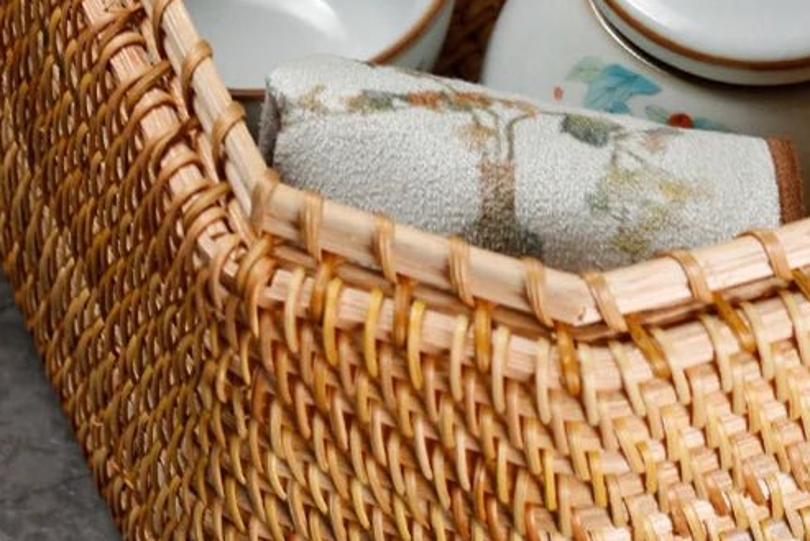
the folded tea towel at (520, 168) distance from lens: 20 inches
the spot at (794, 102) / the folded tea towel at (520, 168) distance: 2 inches
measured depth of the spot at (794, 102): 21 inches
